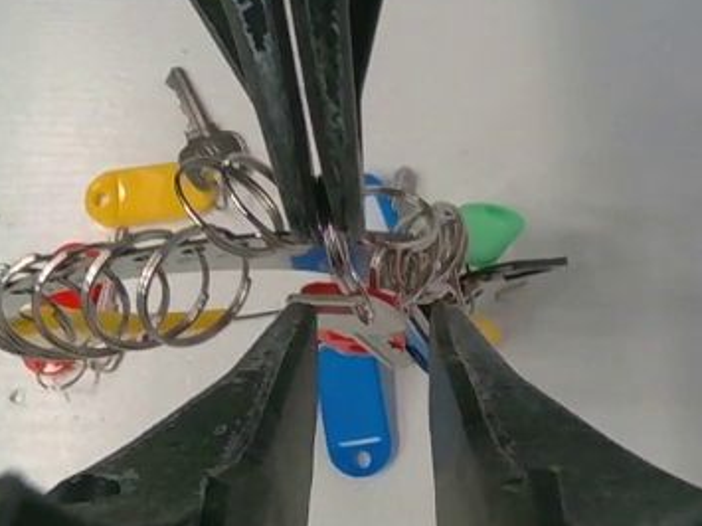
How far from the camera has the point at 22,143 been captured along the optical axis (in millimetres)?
332

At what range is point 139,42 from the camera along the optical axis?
0.336 m

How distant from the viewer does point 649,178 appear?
309 mm

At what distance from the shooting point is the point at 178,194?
31.5 cm

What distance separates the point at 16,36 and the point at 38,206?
0.073 metres

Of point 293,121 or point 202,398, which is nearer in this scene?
point 202,398

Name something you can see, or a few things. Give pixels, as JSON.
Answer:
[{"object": "keyring", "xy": [129, 281]}]

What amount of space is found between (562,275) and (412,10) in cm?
11.8

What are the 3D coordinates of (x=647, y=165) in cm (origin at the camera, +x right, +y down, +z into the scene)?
(11.0, -3.6, 31.0)

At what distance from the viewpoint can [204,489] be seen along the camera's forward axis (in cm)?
7.6

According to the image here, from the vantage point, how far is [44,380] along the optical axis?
1.022 ft

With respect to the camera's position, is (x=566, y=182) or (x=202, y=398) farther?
(x=566, y=182)

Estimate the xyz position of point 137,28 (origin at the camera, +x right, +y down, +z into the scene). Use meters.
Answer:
(-0.085, -0.093, 0.337)

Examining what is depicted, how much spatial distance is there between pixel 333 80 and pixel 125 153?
8.29 inches

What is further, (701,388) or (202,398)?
(701,388)

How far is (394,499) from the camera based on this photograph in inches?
11.61

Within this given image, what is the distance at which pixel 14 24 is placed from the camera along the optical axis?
342 millimetres

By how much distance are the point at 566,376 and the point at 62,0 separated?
0.245 meters
